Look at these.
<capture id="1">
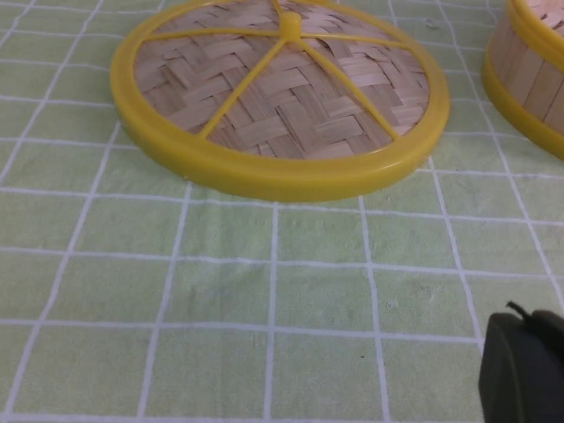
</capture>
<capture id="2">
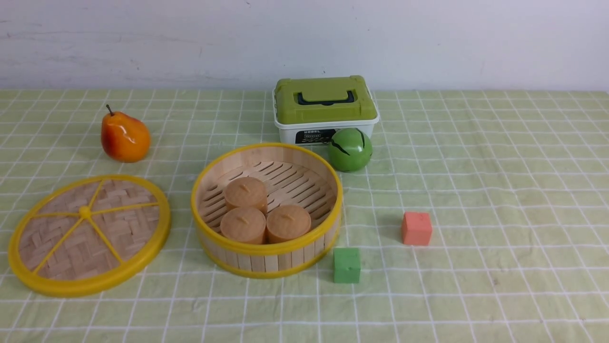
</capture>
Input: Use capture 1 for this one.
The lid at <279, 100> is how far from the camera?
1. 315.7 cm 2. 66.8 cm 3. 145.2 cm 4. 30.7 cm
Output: 4
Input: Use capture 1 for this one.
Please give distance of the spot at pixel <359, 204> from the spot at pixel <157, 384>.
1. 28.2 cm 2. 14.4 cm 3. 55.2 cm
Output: 2
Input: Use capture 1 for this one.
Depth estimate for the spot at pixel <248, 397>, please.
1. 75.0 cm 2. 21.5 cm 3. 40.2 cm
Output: 2
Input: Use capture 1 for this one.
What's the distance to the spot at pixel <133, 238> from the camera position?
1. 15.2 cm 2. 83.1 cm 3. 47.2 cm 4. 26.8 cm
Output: 4
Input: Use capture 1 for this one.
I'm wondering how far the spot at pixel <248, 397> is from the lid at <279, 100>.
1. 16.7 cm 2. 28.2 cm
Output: 1
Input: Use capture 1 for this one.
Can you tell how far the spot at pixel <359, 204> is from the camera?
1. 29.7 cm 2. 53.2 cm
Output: 1
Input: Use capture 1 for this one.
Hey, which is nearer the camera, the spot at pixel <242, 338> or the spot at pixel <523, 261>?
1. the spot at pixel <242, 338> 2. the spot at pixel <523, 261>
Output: 1
